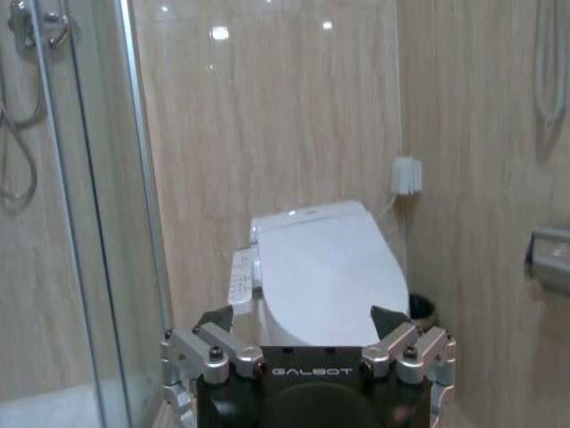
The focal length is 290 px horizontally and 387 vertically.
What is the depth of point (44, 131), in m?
1.109
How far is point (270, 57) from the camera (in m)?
1.204
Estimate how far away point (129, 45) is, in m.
1.092
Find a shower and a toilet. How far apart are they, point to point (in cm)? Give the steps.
Shower: at (56, 22), depth ≈ 73.8 cm
Toilet: at (325, 265), depth ≈ 78.3 cm
Offset in the image plane ≈ 83.1 cm
Depth offset = 78.3 - 73.8 = 4.5 cm
Distance = sqrt(offset in the image plane^2 + depth offset^2) = sqrt(83.1^2 + 4.5^2) = 83.2 cm
